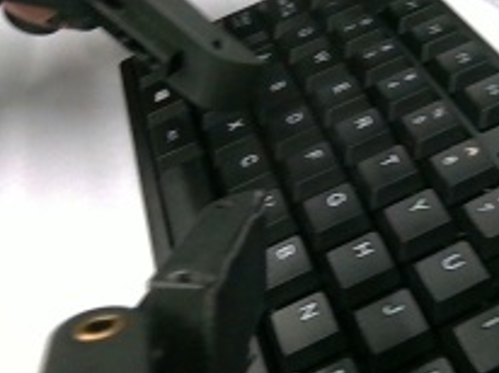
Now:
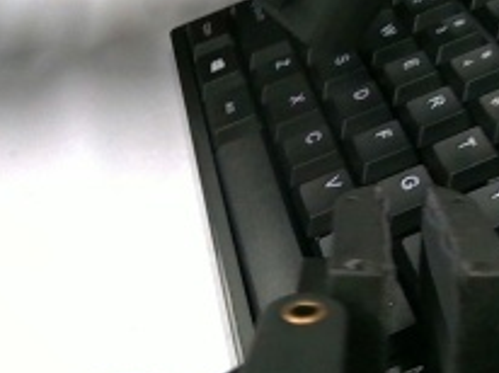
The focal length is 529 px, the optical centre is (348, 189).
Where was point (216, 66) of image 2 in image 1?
[161, 96]
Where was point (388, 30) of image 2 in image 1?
[321, 56]
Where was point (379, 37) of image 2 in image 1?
[311, 64]
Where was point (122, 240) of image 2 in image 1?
[70, 267]
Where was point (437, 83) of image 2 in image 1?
[365, 105]
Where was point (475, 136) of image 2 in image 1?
[398, 154]
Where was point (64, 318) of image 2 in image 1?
[11, 345]
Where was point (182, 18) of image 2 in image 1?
hidden
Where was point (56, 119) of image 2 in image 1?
[8, 152]
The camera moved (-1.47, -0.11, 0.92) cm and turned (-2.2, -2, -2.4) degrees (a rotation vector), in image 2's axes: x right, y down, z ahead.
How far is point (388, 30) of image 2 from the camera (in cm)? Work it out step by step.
Same point in image 1: (321, 56)
Lens distortion: small
Without the rotation = (321, 56) rotated by (2.2, 2, 2.4) degrees = (345, 34)
Shift in x = 345 - 388 = -43 px
Pixels from centre = 345 - 348 = -3 px
Depth = (focal length * move right - pixels from centre * move ahead) / shift = (529 * (-1.47) - (-3) * 0.92) / (-43) = (-777.63 - (-2.76)) / (-43) = -774.87 / (-43) = 18.0 cm
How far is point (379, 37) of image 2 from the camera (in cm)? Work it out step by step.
Same point in image 1: (311, 64)
Lens distortion: small
Without the rotation = (311, 64) rotated by (2.2, 2, 2.4) degrees = (335, 42)
Shift in x = 335 - 379 = -44 px
Pixels from centre = 335 - 348 = -13 px
Depth = (focal length * move right - pixels from centre * move ahead) / shift = (529 * (-1.47) - (-13) * 0.92) / (-44) = (-777.63 - (-11.96)) / (-44) = -765.67 / (-44) = 17.4 cm
